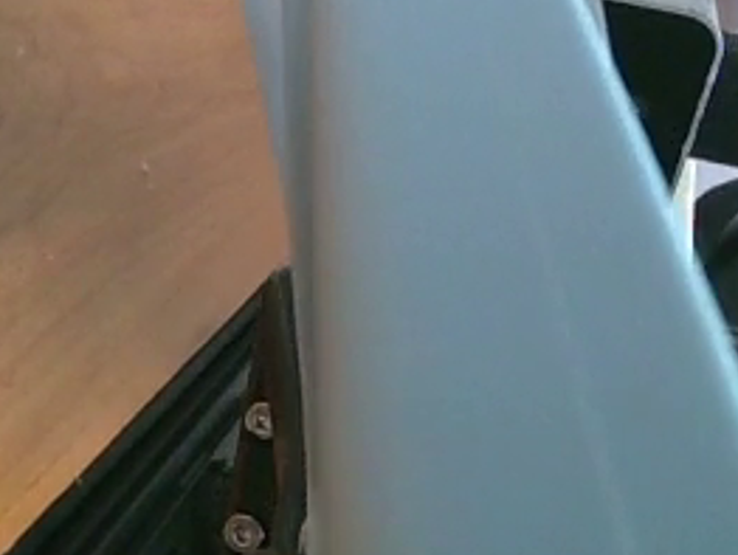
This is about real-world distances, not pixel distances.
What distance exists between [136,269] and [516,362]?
417 millimetres

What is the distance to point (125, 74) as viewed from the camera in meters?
0.499

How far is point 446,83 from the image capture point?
101 millimetres

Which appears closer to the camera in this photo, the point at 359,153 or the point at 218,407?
the point at 359,153

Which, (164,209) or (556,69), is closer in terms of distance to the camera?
(556,69)

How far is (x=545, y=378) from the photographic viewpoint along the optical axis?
77 millimetres

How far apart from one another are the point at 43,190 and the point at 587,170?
34.4 centimetres

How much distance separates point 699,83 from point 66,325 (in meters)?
0.286

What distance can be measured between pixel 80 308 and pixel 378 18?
33.5 cm

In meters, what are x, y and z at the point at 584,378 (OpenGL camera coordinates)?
(0.015, -0.007, -0.077)

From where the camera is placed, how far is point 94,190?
0.449 metres

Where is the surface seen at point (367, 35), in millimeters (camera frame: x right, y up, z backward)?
(0, 24, -107)

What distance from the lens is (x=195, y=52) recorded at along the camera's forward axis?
59.8cm

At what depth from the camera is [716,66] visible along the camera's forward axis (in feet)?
0.607

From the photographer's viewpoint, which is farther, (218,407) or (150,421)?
(218,407)

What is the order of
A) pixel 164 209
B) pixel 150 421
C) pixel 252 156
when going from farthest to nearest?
pixel 252 156, pixel 164 209, pixel 150 421

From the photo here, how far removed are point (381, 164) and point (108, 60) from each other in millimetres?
416

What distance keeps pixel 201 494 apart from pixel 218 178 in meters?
0.194

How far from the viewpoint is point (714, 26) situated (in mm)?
181

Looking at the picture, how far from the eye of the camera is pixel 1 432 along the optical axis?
35.8cm

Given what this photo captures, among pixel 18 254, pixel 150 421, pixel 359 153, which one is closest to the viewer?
pixel 359 153

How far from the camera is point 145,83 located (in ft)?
1.710

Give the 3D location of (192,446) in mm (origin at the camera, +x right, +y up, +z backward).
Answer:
(-78, -74, -494)
